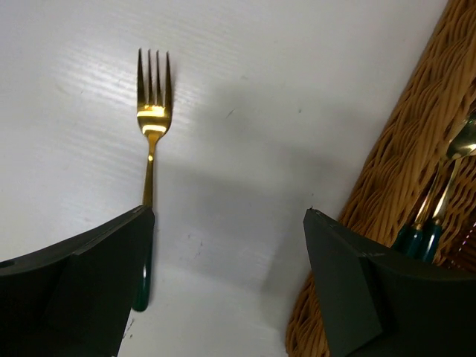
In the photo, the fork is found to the left of the gripper.
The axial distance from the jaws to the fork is 3 in.
